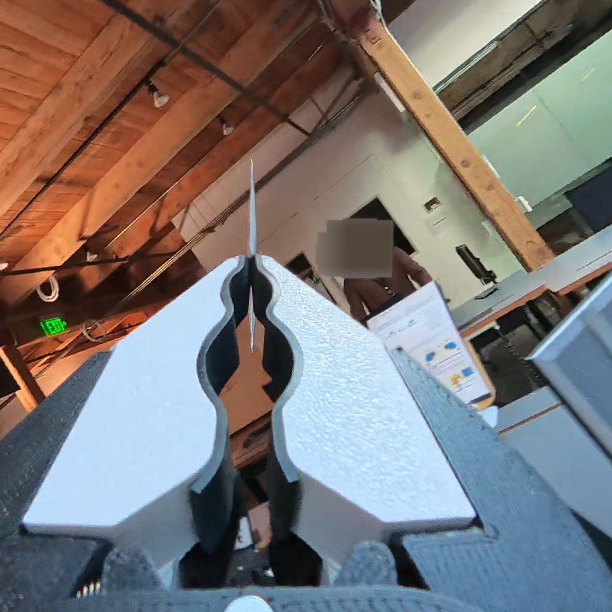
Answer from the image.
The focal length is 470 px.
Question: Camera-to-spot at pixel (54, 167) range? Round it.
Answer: 12 ft

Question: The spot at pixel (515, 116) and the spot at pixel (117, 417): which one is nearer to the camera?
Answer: the spot at pixel (117, 417)

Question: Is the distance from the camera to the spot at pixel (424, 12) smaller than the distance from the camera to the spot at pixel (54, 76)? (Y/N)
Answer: N

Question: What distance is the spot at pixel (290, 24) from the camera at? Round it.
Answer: 12 ft

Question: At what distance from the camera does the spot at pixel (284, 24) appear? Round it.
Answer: 12 ft

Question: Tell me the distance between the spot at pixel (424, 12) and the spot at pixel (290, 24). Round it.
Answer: 5 ft

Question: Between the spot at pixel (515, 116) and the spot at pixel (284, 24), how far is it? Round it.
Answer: 8 ft

